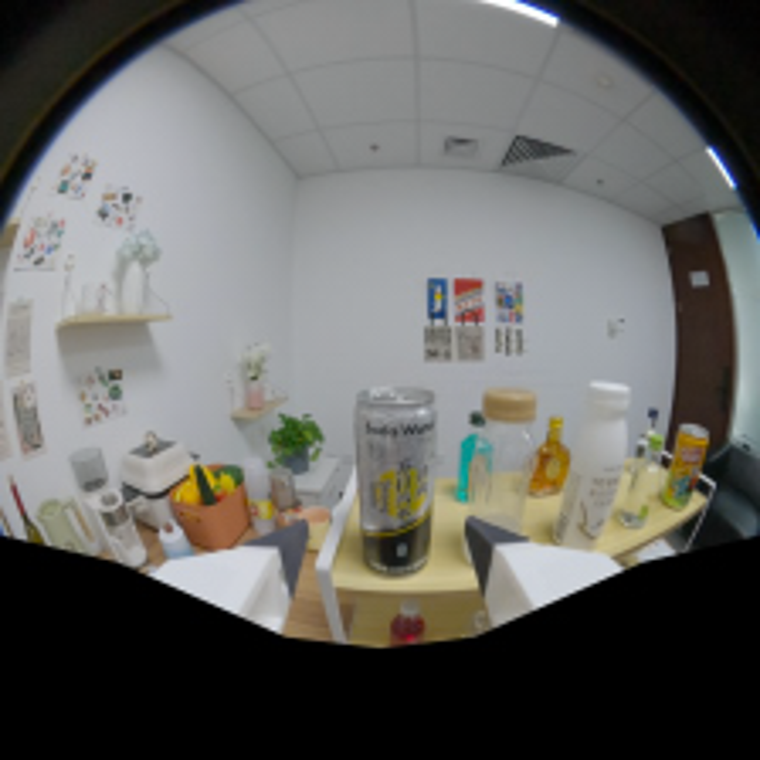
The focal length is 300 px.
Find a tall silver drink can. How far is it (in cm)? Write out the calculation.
Location: (395, 480)
Opposite edges: (357, 481), (432, 481)
Size in pixels = 432 - 357 = 75 px
True size: about 4.9 cm
Distance from the camera = focal length * true size / size in pixels = 300 * 4.9 / 75 = 19.6 cm
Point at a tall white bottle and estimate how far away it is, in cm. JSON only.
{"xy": [602, 446], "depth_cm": 17.4}
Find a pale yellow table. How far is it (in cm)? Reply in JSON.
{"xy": [446, 585], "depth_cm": 18.2}
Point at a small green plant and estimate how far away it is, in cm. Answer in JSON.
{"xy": [296, 442], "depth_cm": 137.3}
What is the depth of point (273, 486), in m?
0.656
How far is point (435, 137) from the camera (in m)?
1.355
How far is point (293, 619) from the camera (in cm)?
41.0
